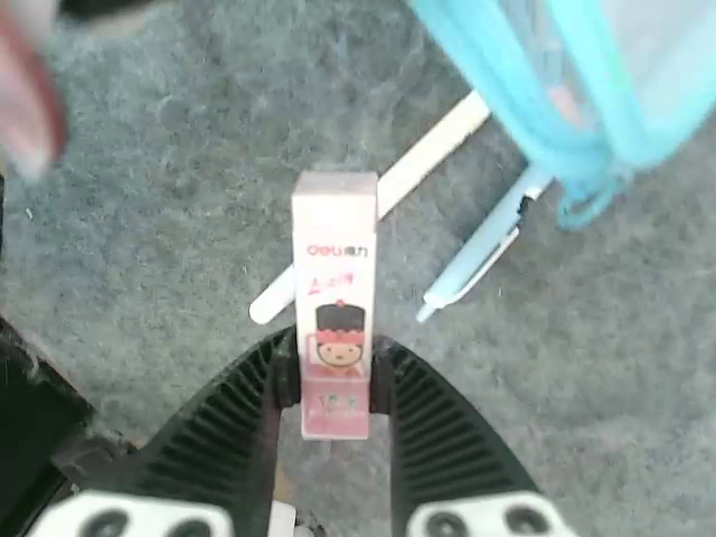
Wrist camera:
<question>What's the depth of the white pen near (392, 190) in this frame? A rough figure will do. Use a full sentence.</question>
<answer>From where the picture was taken, the white pen near (392, 190) is about 221 mm away.</answer>
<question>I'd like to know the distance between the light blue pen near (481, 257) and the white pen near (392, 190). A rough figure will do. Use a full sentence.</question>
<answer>The segment joining the light blue pen near (481, 257) and the white pen near (392, 190) has a length of 51 mm.</answer>
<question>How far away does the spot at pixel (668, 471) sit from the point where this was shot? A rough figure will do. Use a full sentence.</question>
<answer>The spot at pixel (668, 471) appears at a camera distance of 282 mm.</answer>
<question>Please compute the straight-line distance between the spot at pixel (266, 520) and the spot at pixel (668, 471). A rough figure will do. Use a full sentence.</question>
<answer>The spot at pixel (266, 520) and the spot at pixel (668, 471) are 280 mm apart.</answer>
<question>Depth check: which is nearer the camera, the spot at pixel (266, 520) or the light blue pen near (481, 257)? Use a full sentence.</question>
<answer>Of the spot at pixel (266, 520) and the light blue pen near (481, 257), the one in front from the camera's view is the spot at pixel (266, 520).</answer>
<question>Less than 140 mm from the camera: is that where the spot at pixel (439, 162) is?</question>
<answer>Nope</answer>
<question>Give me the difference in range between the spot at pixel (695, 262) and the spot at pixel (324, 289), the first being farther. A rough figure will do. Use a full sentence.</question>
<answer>The distance from the camera to the spot at pixel (695, 262) exceeds that to the spot at pixel (324, 289) by 133 mm.</answer>
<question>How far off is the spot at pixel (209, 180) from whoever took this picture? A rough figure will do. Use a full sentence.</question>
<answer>Relative to the camera, the spot at pixel (209, 180) sits at a depth of 219 mm.</answer>
